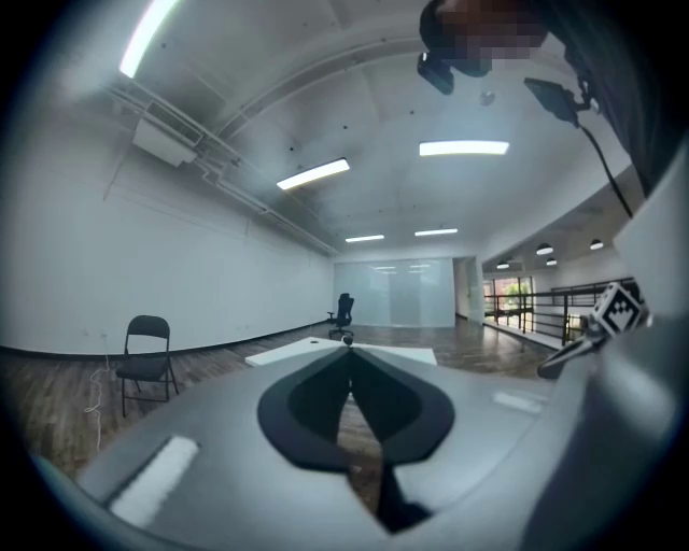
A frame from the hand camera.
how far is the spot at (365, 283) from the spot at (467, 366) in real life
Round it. 3.8 meters
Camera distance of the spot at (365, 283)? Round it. 5.3 meters
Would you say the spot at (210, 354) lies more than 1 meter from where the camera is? yes
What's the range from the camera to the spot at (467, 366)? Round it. 1.7 meters
